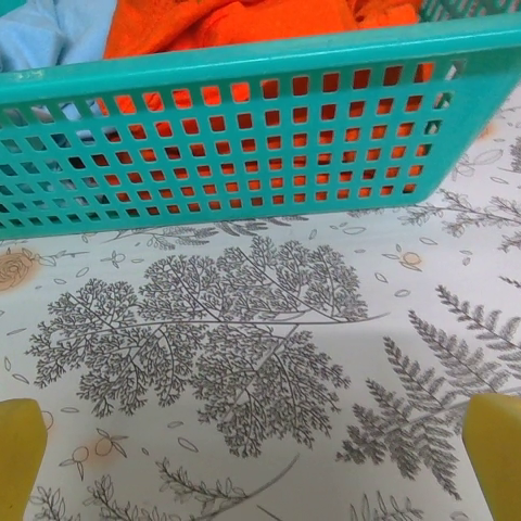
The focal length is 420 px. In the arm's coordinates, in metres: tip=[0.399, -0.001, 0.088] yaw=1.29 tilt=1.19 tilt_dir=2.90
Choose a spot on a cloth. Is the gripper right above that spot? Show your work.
Cloth: at (47, 33)
Where the gripper would land: (273, 496)
Error right in the image ≈ -0.111 m
Error up in the image ≈ 0.214 m
Image right, in the arm's axes = (cos(yaw), sin(yaw)) = (cos(1.29), sin(1.29)) = (0.277, 0.961)
Image up, in the arm's axes = (-sin(yaw), cos(yaw)) = (-0.961, 0.277)
Move = error right · image right + error up · image up = -0.111 · (0.277, 0.961) + 0.214 · (-0.961, 0.277) = (-0.236, -0.047) m
New position = tip + move = (0.399, -0.001) + (-0.236, -0.047) = (0.163, -0.048) m
Distance to move = √((-0.236)² + (-0.047)²) = 0.241 m
Lined up (within 0.02 m)? 0.241 ≥ 0.02, so no
